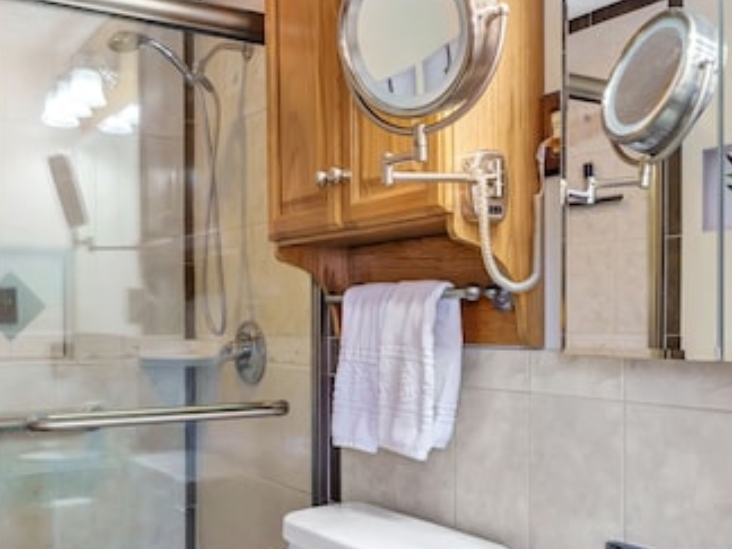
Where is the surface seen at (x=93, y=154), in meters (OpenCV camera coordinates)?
(-0.61, -0.27, 1.84)

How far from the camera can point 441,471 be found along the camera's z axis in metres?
1.63

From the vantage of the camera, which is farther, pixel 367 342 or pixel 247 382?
pixel 247 382

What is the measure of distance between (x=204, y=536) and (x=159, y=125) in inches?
40.2

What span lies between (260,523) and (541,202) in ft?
3.74

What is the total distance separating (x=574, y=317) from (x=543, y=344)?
108 millimetres

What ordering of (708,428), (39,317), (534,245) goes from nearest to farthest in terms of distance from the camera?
(708,428) < (534,245) < (39,317)

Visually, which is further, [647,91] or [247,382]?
[247,382]

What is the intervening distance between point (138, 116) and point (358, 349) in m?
0.75

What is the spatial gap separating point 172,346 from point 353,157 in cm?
69

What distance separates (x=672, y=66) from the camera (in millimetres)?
1200

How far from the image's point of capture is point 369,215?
4.94ft

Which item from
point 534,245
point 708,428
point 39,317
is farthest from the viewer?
point 39,317

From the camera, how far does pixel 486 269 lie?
4.65 feet

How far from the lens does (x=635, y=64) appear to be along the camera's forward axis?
1.26 meters

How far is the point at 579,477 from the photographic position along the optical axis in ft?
4.45

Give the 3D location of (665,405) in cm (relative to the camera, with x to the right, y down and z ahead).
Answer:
(44, 19, 124)

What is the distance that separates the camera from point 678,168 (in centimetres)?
120

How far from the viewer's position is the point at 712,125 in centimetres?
116

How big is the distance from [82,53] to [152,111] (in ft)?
0.64

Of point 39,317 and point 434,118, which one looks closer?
point 434,118

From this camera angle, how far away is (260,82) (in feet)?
6.39

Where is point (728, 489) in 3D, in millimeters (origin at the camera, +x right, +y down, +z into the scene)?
(493, 296, 1153)
